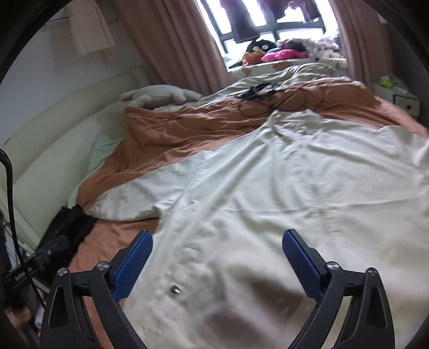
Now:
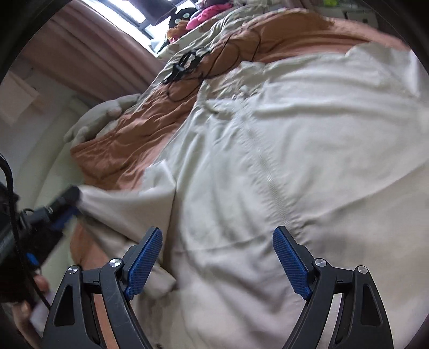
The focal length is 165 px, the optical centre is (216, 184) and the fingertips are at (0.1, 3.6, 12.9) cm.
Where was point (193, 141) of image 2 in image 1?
[260, 146]
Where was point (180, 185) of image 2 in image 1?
[242, 170]
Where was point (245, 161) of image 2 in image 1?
[297, 169]
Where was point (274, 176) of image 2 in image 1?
[315, 181]
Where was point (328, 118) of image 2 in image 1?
[354, 162]
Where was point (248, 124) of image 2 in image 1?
[302, 150]
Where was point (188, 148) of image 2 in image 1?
[254, 149]
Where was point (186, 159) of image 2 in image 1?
[251, 156]
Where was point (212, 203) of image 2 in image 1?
[269, 185]
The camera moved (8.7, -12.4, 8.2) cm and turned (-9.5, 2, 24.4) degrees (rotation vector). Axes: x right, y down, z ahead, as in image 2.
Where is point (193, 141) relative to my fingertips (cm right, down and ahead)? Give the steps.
Same point in image 1: (260, 146)
Lens distortion: small
Corrected for the turn = (260, 146) rotated by (9.5, -2, -24.4) degrees = (230, 102)
Shift in y = 102 - 141 = -39 px
Pixels from centre = 102 - 184 = -82 px
Depth = (focal length · move down - pixels from centre · move ahead) / shift = (165 · (-12.4) - (-82) · 8.2) / (-39) = (-2046 - (-672.4)) / (-39) = -1373.6 / (-39) = 35.2 cm
Right of the camera ≈ -5.0 cm
Down from the camera ≈ -9.4 cm
From the fingertips = (right, down, depth) - fingertips = (-5.0, -9.4, 35.2) - (0.1, 3.6, 12.9) = (-5.1, -13.0, 22.3) cm
Between the fingers? no
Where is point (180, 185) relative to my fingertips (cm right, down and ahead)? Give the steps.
Same point in image 1: (242, 170)
Lens distortion: small
Corrected for the turn = (242, 170) rotated by (9.5, -2, -24.4) degrees = (223, 134)
Shift in y = 134 - 185 = -51 px
Pixels from centre = 134 - 184 = -50 px
Depth = (focal length · move down - pixels from centre · move ahead) / shift = (165 · (-12.4) - (-50) · 8.2) / (-51) = (-2046 - (-410)) / (-51) = -1636 / (-51) = 32.1 cm
Right of the camera = (x - centre x) · depth / focal length = (180 - 216) · 32.1 / 165 = -7.0 cm
Down from the camera = (y - centre y) · depth / focal length = (185 - 184) · 32.1 / 165 = 0.2 cm
From the fingertips = (right, down, depth) - fingertips = (-7.0, 0.2, 32.1) - (0.1, 3.6, 12.9) = (-7.1, -3.4, 19.2) cm
Between the fingers? no
